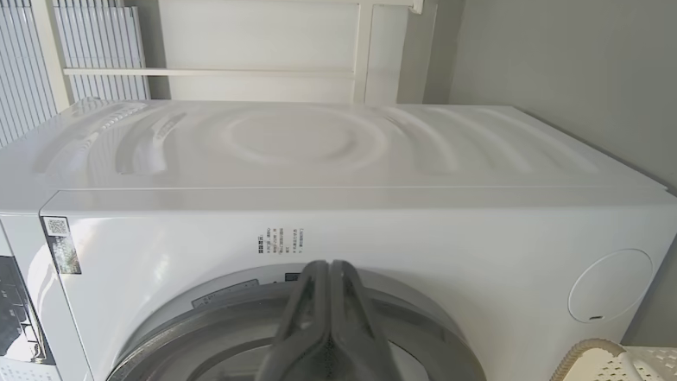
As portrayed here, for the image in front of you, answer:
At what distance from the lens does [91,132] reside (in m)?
0.544

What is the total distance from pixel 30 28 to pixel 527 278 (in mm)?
1245

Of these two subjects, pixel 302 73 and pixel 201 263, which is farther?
pixel 302 73

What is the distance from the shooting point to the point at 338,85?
116.6cm

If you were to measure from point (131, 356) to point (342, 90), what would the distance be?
91.8 centimetres

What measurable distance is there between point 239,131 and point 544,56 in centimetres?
52.7

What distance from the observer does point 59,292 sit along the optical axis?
39.5 centimetres

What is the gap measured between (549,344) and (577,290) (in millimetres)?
78

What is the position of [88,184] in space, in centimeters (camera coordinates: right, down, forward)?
(-25.4, -0.6, 41.0)

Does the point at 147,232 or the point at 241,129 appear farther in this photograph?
the point at 241,129

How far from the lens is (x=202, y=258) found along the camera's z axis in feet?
1.280

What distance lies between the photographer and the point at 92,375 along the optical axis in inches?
17.59

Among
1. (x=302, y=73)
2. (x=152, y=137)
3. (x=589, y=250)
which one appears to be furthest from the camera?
(x=302, y=73)

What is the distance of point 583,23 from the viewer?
2.094ft

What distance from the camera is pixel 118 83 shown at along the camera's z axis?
1.092 m

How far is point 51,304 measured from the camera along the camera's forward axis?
0.401 metres

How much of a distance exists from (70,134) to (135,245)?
0.260 m

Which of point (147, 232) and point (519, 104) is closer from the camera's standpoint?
point (147, 232)

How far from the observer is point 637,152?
1.796 ft

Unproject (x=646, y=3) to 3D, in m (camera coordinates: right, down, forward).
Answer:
(0.373, -0.228, 0.529)

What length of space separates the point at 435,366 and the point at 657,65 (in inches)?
17.39

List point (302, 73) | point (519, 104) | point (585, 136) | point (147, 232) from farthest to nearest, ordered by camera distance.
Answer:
point (302, 73), point (519, 104), point (585, 136), point (147, 232)

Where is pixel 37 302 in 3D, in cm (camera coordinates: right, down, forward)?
(-30.4, 11.3, 39.9)
